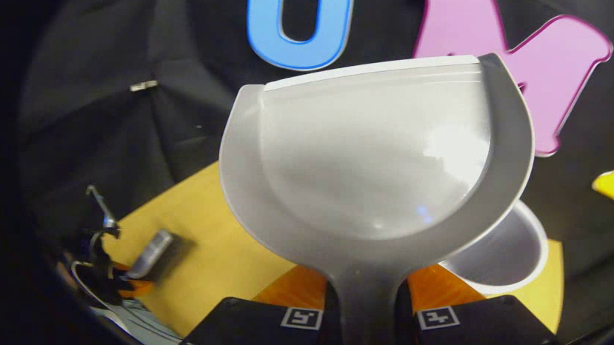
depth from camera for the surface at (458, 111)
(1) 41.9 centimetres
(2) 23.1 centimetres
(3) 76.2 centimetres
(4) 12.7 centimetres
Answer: 4
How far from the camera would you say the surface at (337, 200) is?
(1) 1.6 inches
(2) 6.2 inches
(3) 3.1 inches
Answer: 2
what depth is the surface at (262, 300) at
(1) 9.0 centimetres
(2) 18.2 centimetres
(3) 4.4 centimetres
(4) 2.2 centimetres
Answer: 1
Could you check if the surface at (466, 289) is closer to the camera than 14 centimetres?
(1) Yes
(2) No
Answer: 1
